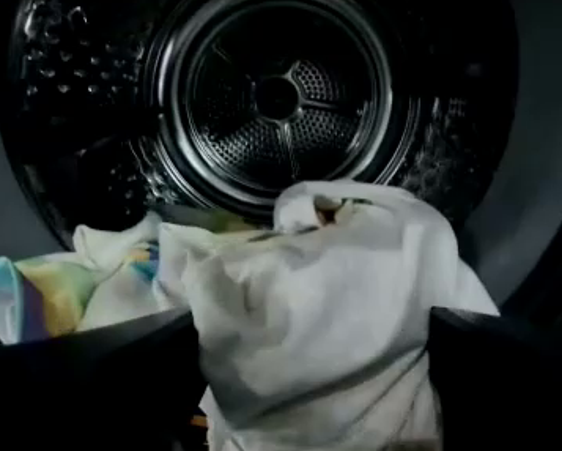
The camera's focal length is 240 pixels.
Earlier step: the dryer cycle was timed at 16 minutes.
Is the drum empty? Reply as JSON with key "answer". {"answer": "no"}
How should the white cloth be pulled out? Grip firmly and pull slowly
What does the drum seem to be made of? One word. Metal
Distance of the drum at <274, 95> from the lens? I'd estimate 454 mm.
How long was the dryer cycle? 16 minutes
